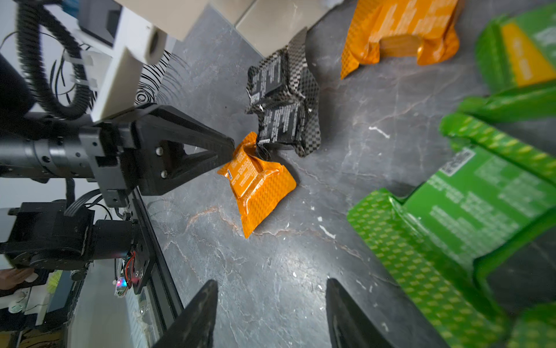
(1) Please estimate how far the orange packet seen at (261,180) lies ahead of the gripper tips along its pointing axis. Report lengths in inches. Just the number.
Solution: 3.5
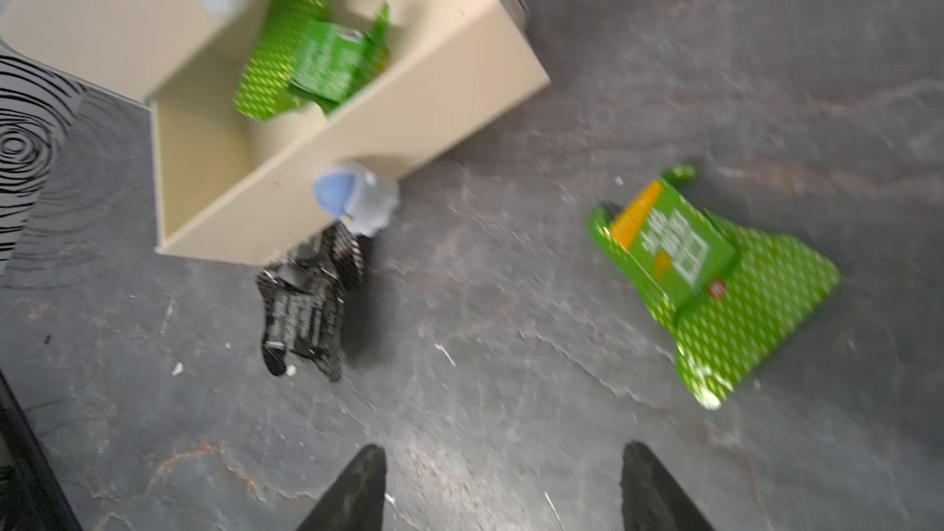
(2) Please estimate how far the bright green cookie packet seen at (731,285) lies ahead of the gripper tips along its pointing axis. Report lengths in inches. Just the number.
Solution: 3.1
